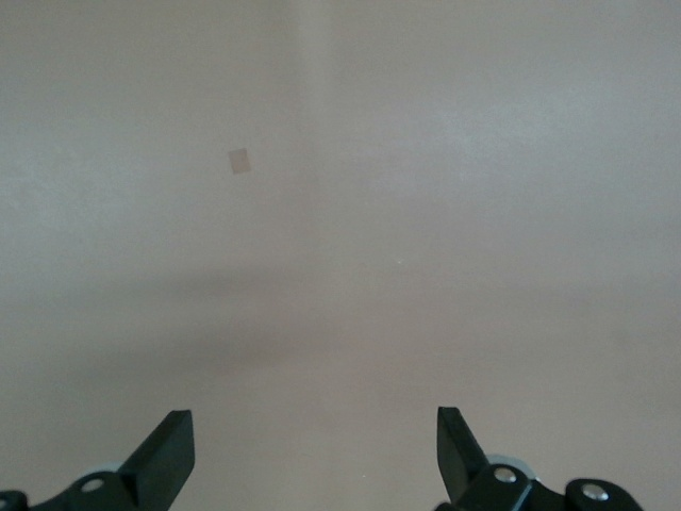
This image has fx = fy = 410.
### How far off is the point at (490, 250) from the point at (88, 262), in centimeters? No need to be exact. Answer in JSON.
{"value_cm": 53}

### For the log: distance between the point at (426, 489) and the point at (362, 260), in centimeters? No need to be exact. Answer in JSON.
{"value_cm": 35}

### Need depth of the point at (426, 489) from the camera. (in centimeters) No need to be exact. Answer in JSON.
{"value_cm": 60}

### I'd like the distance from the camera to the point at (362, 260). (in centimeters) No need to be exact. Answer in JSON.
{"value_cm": 55}

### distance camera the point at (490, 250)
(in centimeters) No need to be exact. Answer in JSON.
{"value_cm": 55}

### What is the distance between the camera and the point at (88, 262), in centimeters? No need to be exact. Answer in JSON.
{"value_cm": 54}

